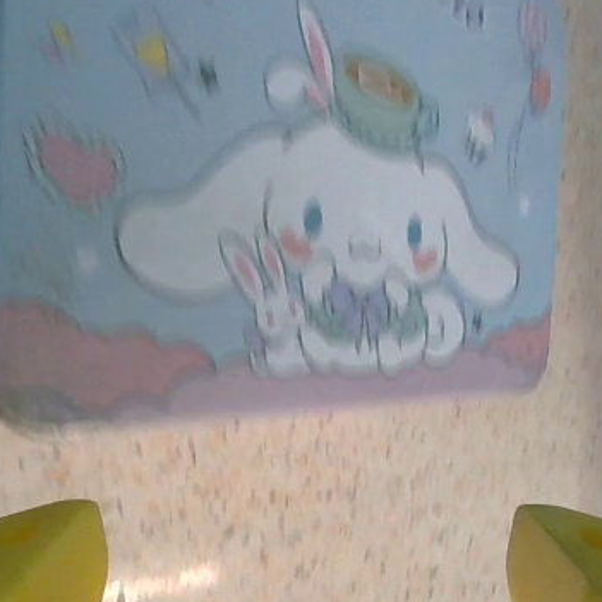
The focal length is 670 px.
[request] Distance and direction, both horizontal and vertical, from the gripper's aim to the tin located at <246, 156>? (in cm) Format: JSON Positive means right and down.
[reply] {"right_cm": -1.4, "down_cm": -3.3}
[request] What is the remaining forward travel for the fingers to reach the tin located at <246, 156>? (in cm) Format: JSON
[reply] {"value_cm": 7.5}
